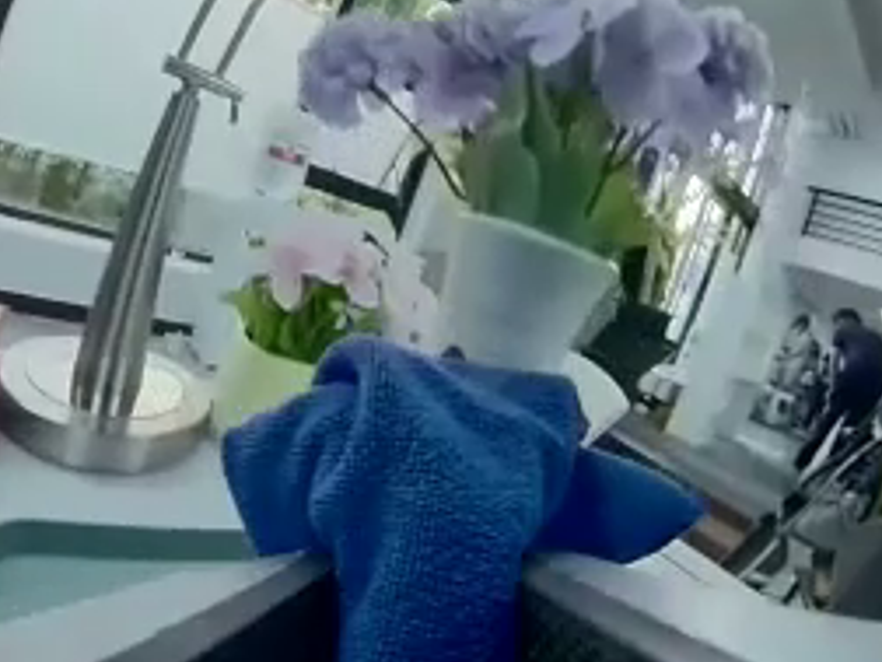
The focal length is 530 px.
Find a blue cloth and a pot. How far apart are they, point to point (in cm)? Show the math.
Blue cloth: pixel (428, 597), depth ~ 8.1 cm
Pot: pixel (526, 288), depth ~ 15.8 cm
Offset in the image plane ~ 6.2 cm
Depth offset = 15.8 - 8.1 = 7.7 cm
Straight-line distance = sqrt(offset in the image plane**2 + depth offset**2) = sqrt(6.2**2 + 7.7**2) = 9.9 cm
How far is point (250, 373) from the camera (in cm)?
37.4
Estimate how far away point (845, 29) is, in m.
2.165
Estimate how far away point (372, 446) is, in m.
0.092
